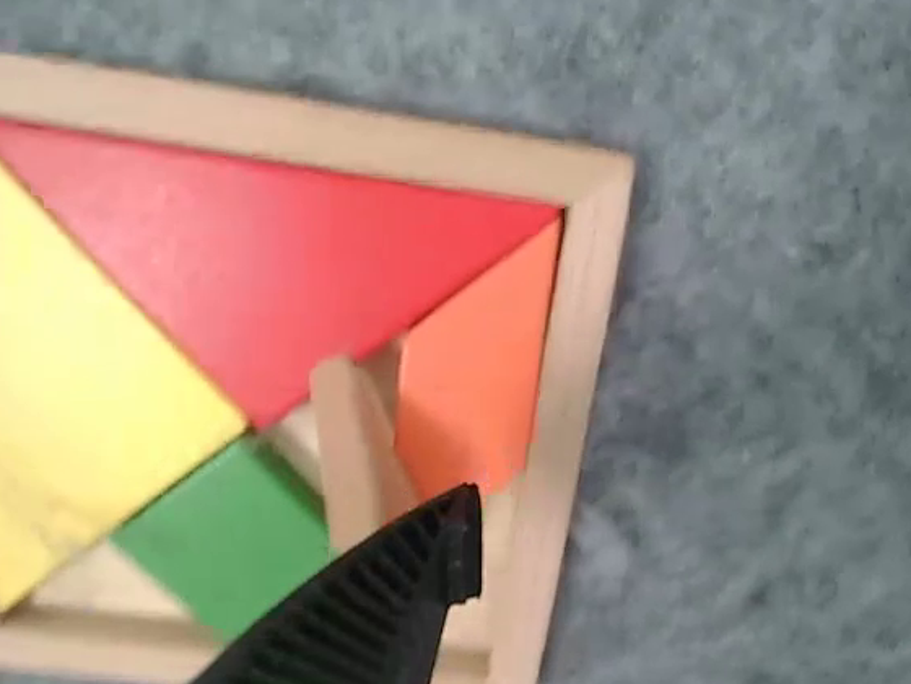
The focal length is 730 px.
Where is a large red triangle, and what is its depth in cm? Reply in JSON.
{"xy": [275, 267], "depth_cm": 12.7}
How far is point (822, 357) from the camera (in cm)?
14.6
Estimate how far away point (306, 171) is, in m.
0.122
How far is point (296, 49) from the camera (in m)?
0.125
